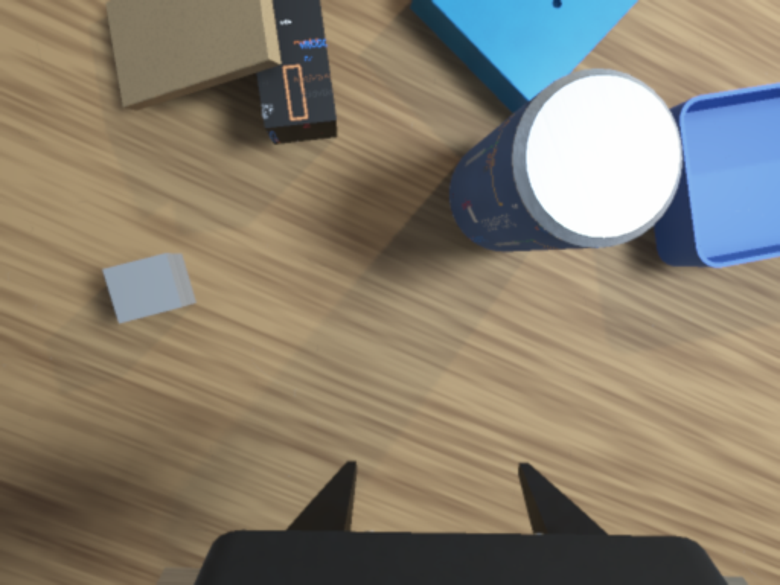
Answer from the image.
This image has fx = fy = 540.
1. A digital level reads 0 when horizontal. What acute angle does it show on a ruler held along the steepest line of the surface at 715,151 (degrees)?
0
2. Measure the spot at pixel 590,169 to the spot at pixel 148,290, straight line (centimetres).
22
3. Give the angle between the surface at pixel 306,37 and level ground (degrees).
0
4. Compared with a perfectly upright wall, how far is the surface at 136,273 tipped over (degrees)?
90
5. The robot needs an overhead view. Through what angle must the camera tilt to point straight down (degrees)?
7
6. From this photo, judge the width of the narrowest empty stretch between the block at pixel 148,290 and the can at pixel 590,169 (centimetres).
15
